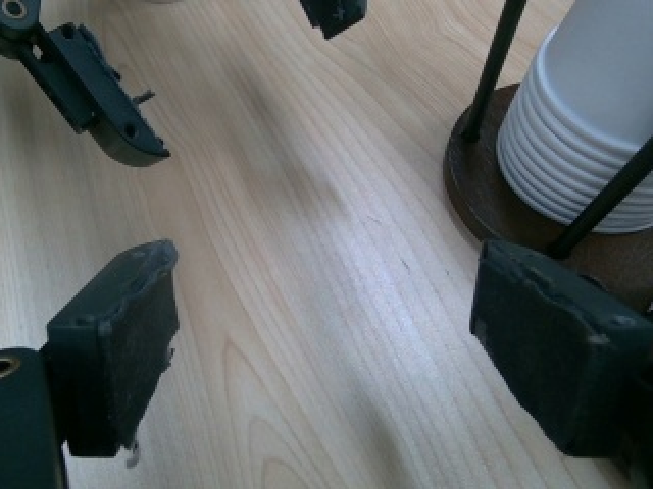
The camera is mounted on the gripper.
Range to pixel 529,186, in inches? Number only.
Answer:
7.3
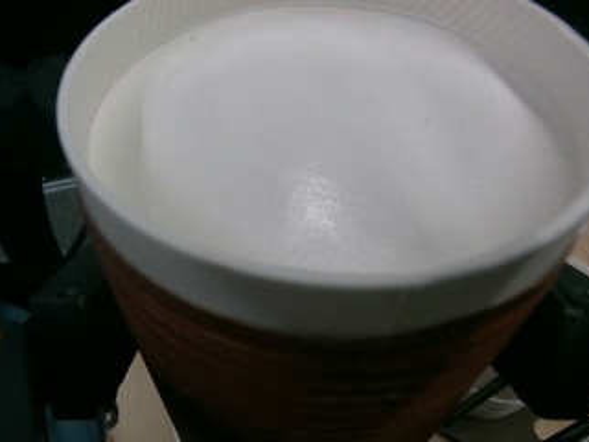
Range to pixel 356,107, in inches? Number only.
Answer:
3.2
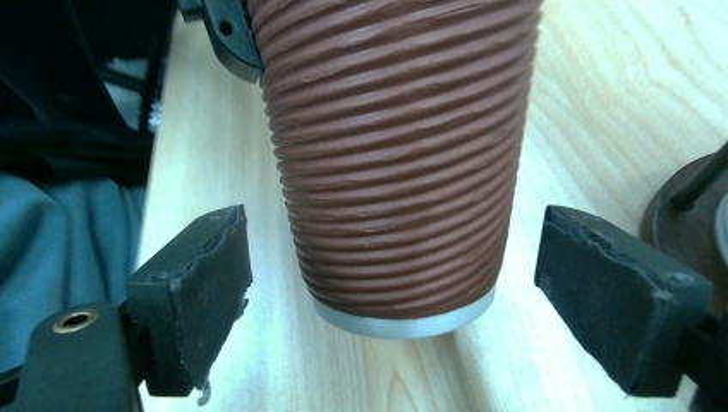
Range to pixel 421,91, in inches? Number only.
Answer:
3.2
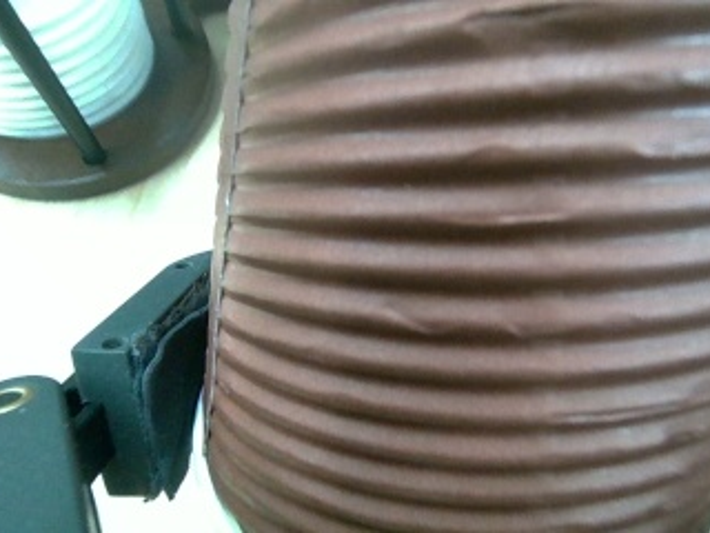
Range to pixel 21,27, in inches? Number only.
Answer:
4.9
